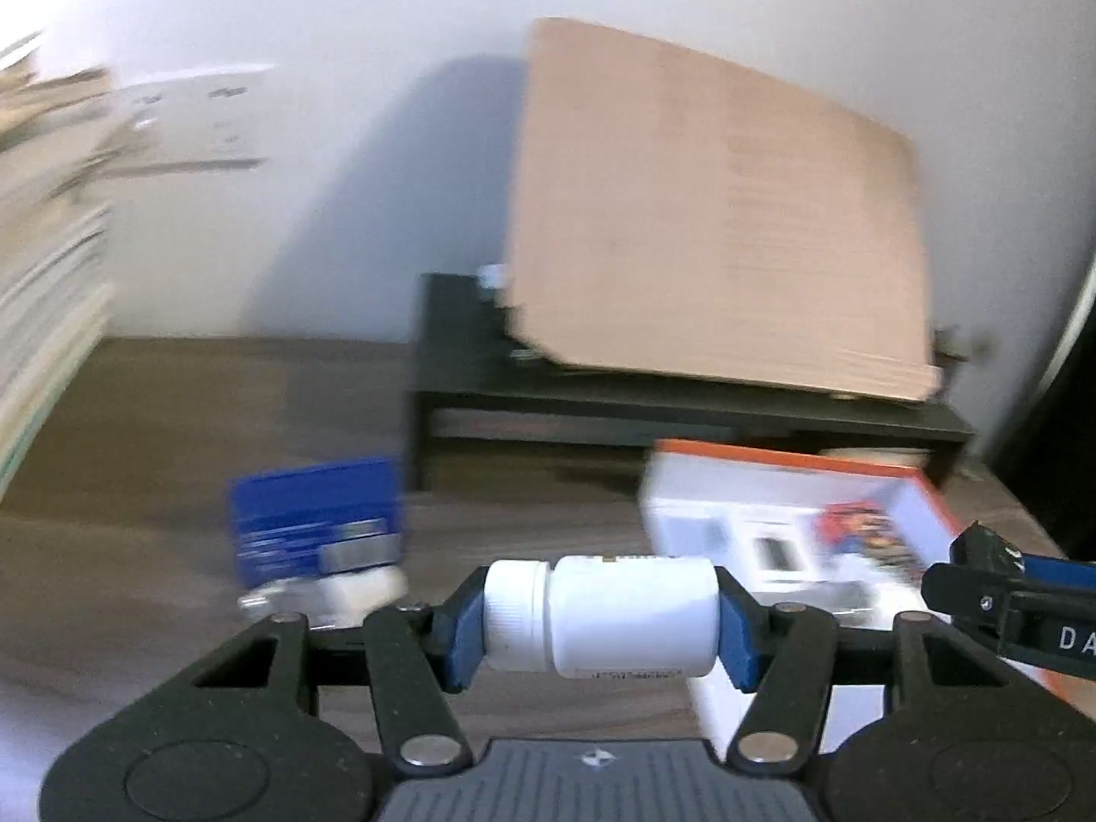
> need width of the white pill bottle
Roughly 1.1 inches
> How long is the white pill bottle from one end to the other?
Roughly 2.0 inches
> Out of the white pill bottle and the blue box, which is closer in?
The white pill bottle
> what's the real distance the blue box at (326, 519) to the white pill bottle at (585, 615)
Roughly 7.1 inches
